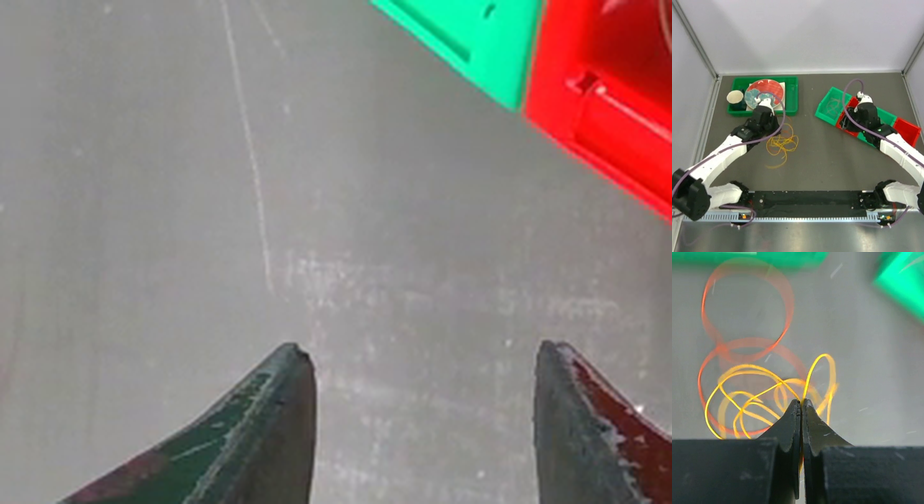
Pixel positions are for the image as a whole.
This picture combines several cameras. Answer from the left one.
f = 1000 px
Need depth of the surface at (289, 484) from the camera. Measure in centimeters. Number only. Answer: 11.8
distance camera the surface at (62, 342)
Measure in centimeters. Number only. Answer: 35.2
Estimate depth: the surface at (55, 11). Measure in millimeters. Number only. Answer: 350
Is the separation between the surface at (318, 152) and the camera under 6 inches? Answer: No.
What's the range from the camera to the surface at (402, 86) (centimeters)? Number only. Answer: 29.1
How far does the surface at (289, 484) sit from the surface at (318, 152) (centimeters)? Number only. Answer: 19.5
